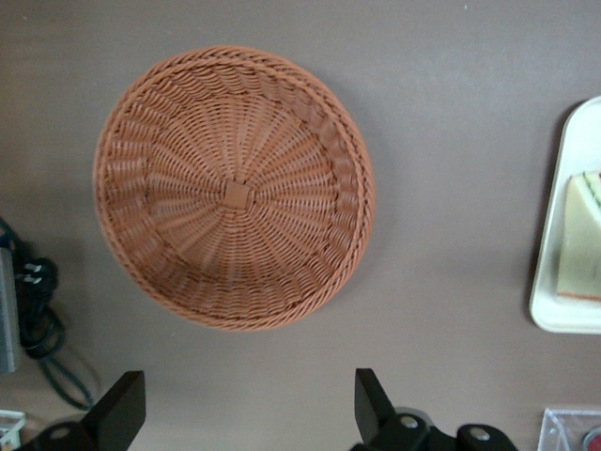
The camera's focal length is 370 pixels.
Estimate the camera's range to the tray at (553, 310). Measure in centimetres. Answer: Its depth is about 43.4 centimetres.
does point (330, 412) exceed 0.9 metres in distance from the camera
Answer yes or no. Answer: no
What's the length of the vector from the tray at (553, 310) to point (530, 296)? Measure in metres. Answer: Roughly 0.032 metres.
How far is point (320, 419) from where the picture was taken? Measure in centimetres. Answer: 49.9 centimetres or so.
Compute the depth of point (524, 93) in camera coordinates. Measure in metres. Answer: It's about 0.378 metres away.
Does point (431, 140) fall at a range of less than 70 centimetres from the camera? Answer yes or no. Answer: yes
